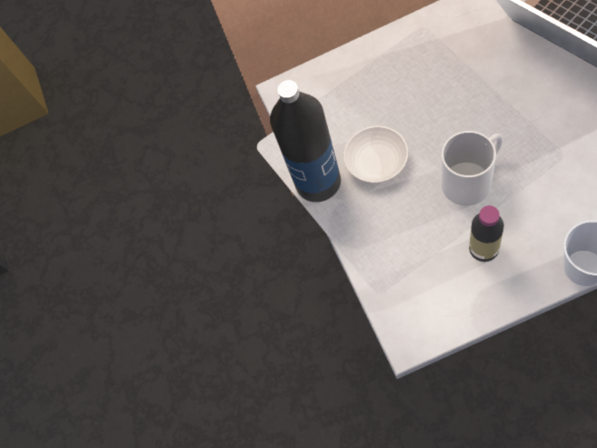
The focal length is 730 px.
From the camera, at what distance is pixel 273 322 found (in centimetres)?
213.1

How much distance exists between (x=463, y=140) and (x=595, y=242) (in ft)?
0.886

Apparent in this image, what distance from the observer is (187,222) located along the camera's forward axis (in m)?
2.310

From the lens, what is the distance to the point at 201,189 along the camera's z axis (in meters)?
2.349

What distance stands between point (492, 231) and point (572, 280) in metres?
0.176

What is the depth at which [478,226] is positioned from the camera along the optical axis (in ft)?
3.834

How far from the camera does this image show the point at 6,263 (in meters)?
2.355

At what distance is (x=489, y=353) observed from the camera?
1.993 metres

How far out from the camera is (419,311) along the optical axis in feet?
4.104

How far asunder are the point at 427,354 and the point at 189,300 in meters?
1.123

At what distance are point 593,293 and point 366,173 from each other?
971 millimetres

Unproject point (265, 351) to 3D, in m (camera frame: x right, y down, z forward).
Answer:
(-0.094, 0.365, 2.100)

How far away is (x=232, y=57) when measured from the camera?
2.537 meters

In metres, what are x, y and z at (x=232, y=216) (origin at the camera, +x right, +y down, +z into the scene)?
(-0.208, -0.023, 2.291)

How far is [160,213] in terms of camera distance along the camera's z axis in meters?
2.340

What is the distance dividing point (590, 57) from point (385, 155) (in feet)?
1.303

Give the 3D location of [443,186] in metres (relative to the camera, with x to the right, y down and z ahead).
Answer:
(0.256, -0.066, 1.304)

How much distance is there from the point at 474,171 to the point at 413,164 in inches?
4.32
